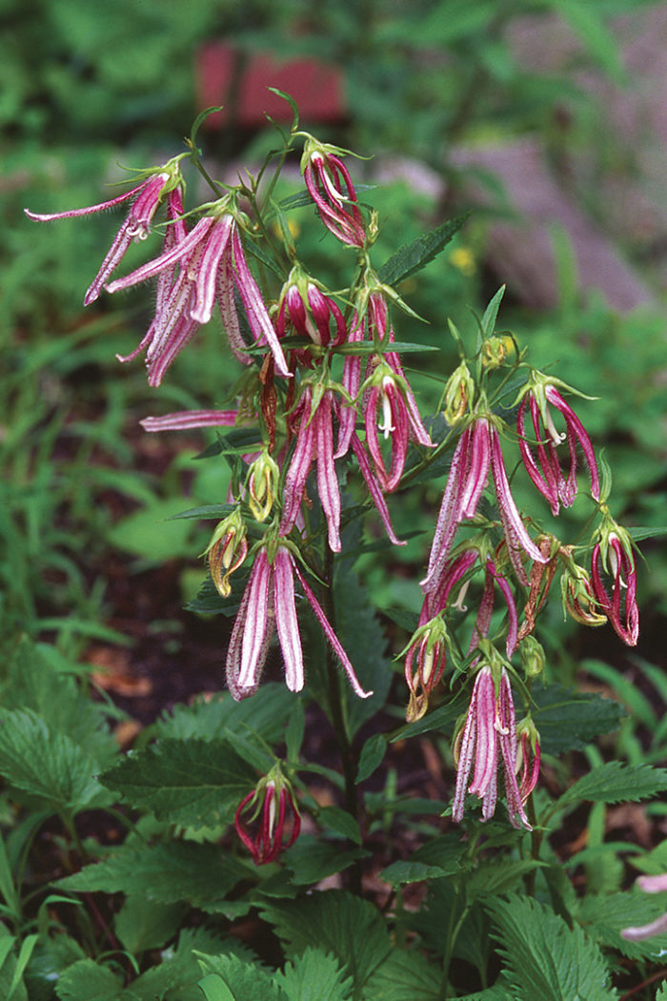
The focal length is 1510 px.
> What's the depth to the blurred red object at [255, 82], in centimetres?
184 cm.
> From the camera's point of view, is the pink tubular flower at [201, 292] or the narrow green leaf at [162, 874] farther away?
The narrow green leaf.
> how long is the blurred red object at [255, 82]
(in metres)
0.17 m.
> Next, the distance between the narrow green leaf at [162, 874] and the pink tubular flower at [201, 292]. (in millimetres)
275 mm.
